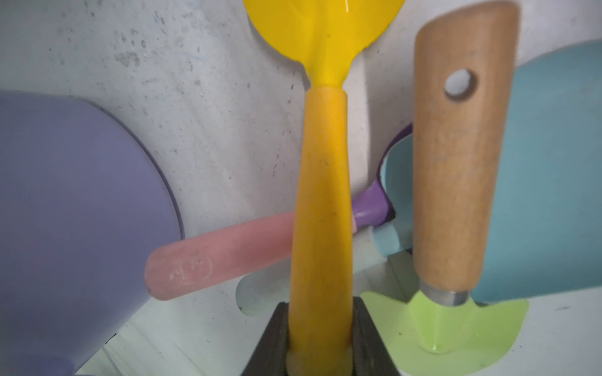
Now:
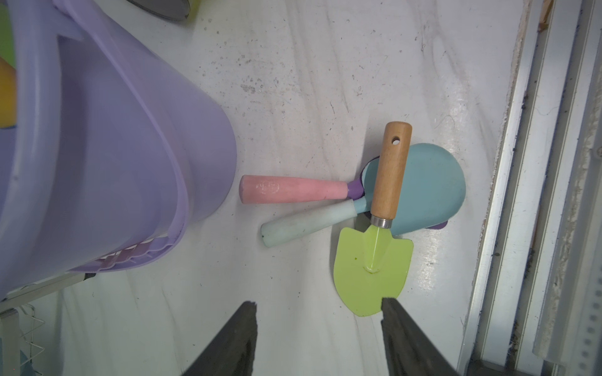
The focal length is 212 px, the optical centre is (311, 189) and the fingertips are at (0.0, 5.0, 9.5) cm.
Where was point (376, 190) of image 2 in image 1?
[421, 232]
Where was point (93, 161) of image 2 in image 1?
out of view
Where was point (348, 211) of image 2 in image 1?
[366, 260]
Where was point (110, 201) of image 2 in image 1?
out of view
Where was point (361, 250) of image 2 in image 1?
[409, 325]
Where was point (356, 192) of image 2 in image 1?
[375, 212]
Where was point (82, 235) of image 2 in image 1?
out of view
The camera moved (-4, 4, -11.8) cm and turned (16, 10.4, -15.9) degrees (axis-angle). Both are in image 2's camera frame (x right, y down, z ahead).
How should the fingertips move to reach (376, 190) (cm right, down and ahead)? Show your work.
Match in image 1: (421, 232)
Lens distortion: small
Corrected for the turn = (421, 232) rotated by (-16, -10.4, 15.9) degrees = (361, 319)
Parallax in y = 319 − 190 = 129 px
Pixels from centre = 319 − 189 = 130 px
Depth = (focal length × move down − pixels from centre × move ahead) ÷ parallax = (212 × 4 − 130 × (-11.8)) ÷ 129 = (848 − (-1534)) ÷ 129 = 2382 ÷ 129 = 18.5 cm
Right of the camera = (x − centre x) × depth ÷ focal length = (376 − 311) × 18.5 ÷ 212 = 5.7 cm
Down from the camera = (y − centre y) × depth ÷ focal length = (190 − 189) × 18.5 ÷ 212 = 0.1 cm
From the fingertips = (right, down, depth) − fingertips = (5.7, 0.1, 18.5) − (0.0, 5.0, 9.5) = (5.7, -4.9, 9.0) cm
If I closed now, would that point be between the fingertips? no
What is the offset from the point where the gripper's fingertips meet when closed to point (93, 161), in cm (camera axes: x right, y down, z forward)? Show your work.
Match in image 1: out of view, so can't triangulate
Estimated depth ≈ 10.3 cm
Right of the camera = (x − centre x) × depth ÷ focal length = (93 − 311) × 10.3 ÷ 212 = -10.6 cm
Down from the camera = (y − centre y) × depth ÷ focal length = (161 − 189) × 10.3 ÷ 212 = -1.4 cm
From the fingertips = (right, down, depth) − fingertips = (-10.6, -1.4, 10.3) − (0.0, 5.0, 9.5) = (-10.6, -6.4, 0.8) cm
If I closed now, would that point be between the fingertips? no
